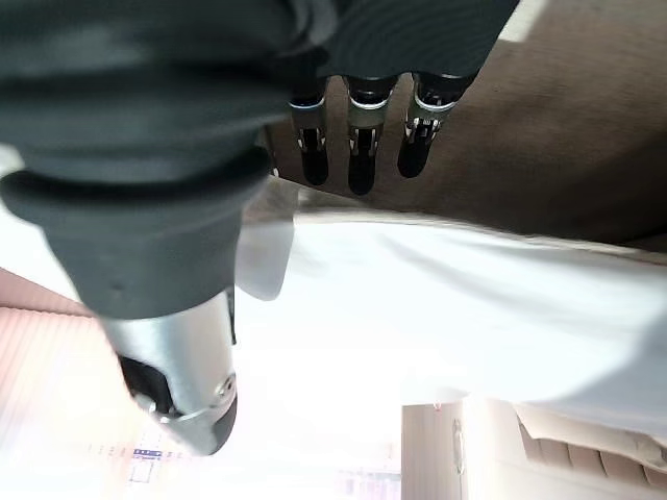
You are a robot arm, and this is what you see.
does the surface at (397, 22) exceed 3.8 centimetres in distance from the camera
Answer:
Yes.
i need the depth for the surface at (225, 203)
Round it. Answer in a sentence.
Answer:
Measured from the camera, the surface at (225, 203) is 6 centimetres away.
What's the distance between the surface at (194, 391) and the surface at (64, 269)? Round it. Answer in a sentence.
Answer:
The distance from the surface at (194, 391) to the surface at (64, 269) is 4 centimetres.
Find the depth of the surface at (64, 269). Round it. Answer in a sentence.
Answer:
In this image, the depth of the surface at (64, 269) is roughly 6 centimetres.
What's the depth of the surface at (458, 40) in this frame? Round it. Answer in a sentence.
Answer:
Looking through the camera, the surface at (458, 40) is about 6 centimetres away.
For this image, is the camera closer to the surface at (210, 404) or not, when compared with the surface at (202, 33)?
Answer:
No.
Please tell me the depth of the surface at (194, 391) as seen from the camera. Round it. Answer in a sentence.
Answer:
The depth of the surface at (194, 391) is 8 centimetres.
